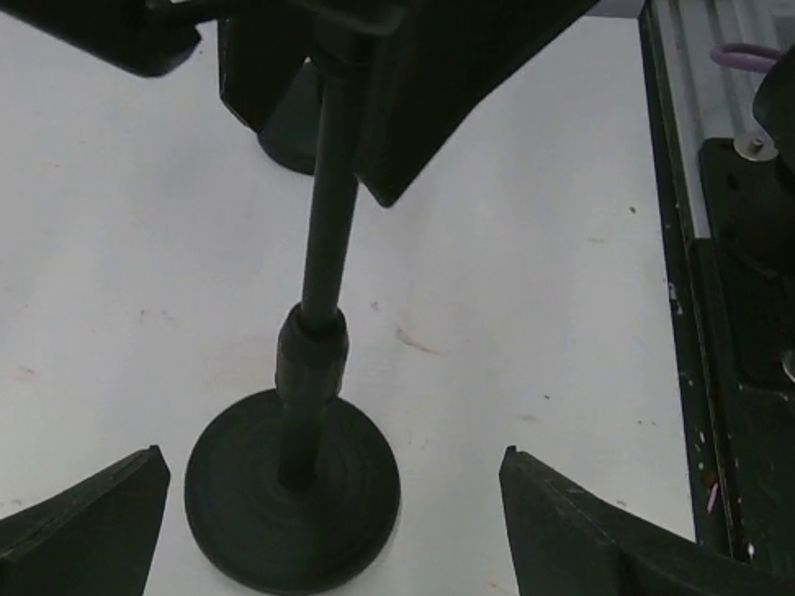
does the black mount near <291, 483> fall within 0.089 m of gripper tips
(yes/no) no
